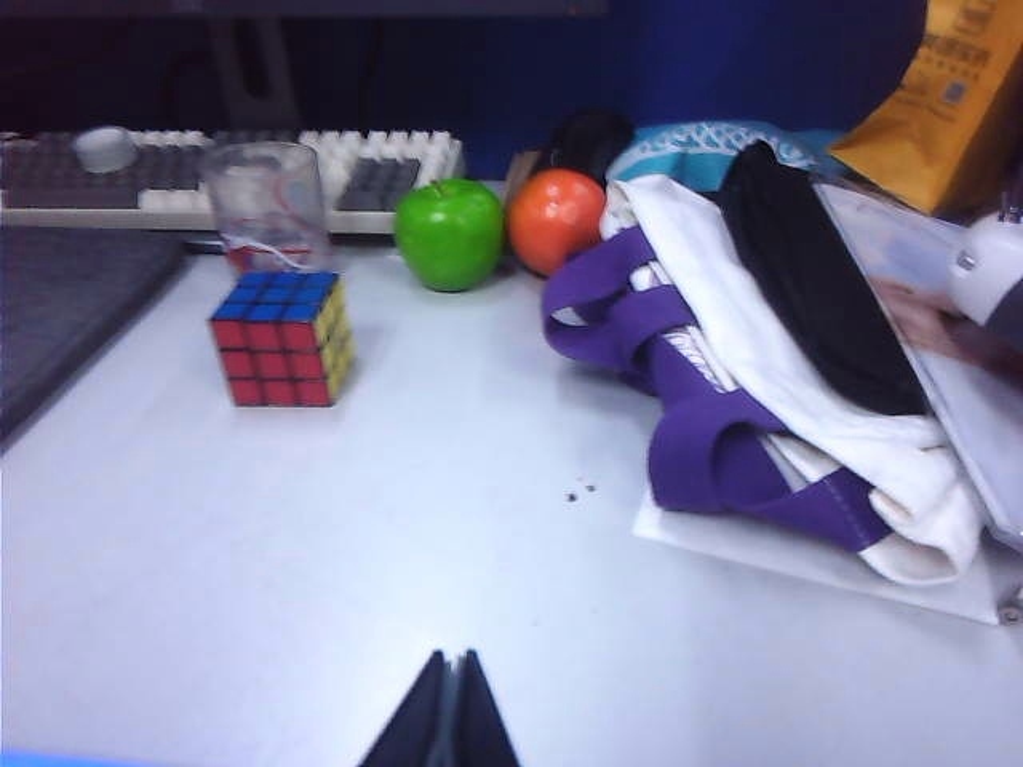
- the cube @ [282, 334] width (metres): 0.077
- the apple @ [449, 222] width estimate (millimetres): 75
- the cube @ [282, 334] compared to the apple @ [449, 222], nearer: cube
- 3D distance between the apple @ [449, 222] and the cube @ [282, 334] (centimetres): 15.4
